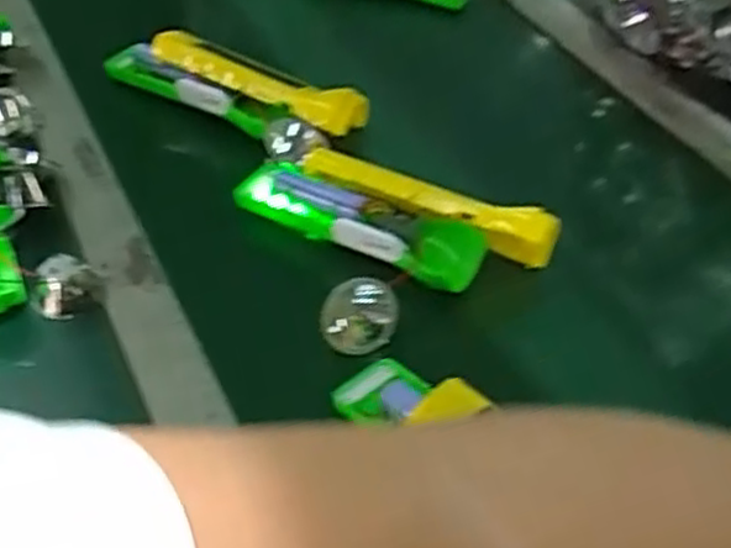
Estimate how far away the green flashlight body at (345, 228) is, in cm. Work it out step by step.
Opposite edges: (239, 185), (481, 267)
Actual size ≈ 16.6 cm
Size in pixels = √((481 - 239)² + (267 - 185)²) = 256 px
Focal length ≈ 850 px
Distance = focal length × actual size / size in pixels = 850 × 16.6 / 256 = 55.1 cm
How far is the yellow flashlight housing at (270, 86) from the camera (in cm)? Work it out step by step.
Opposite edges: (150, 48), (367, 121)
Actual size ≈ 17.1 cm
Size in pixels = √((367 - 150)² + (121 - 48)²) = 229 px
Distance = focal length × actual size / size in pixels = 850 × 17.1 / 229 = 63.5 cm
